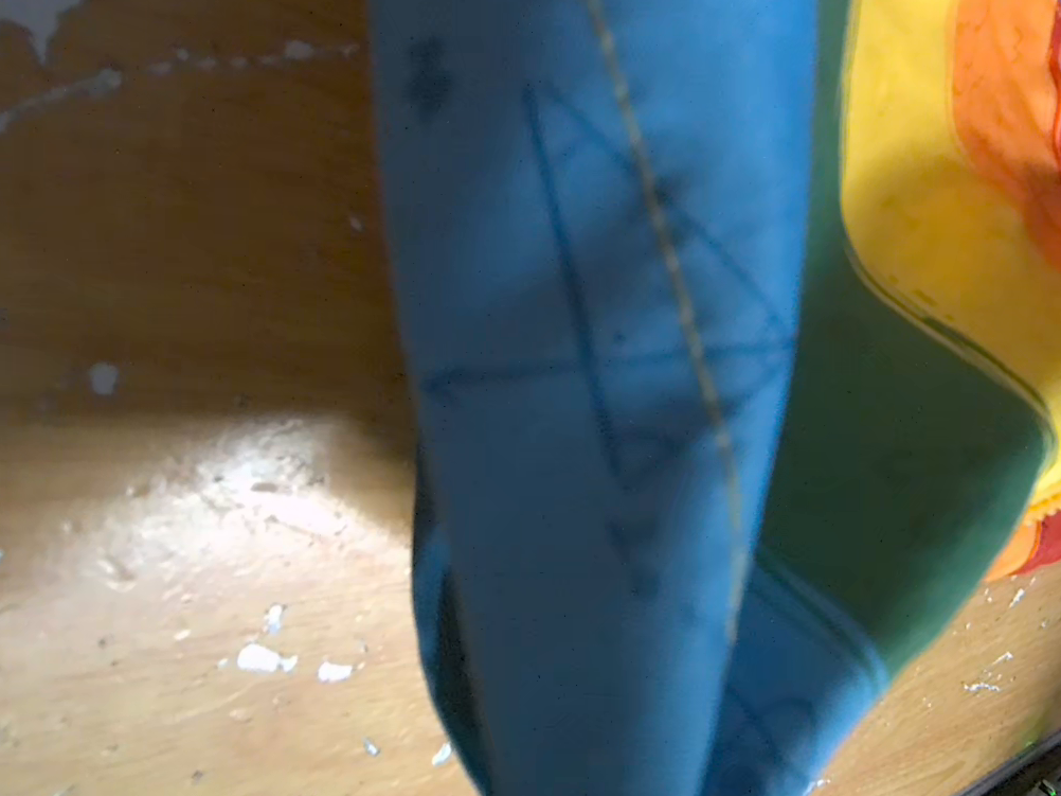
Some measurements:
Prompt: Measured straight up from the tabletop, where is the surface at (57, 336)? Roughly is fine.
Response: 0 millimeters

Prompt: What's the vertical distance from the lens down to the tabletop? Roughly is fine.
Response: 115 millimeters

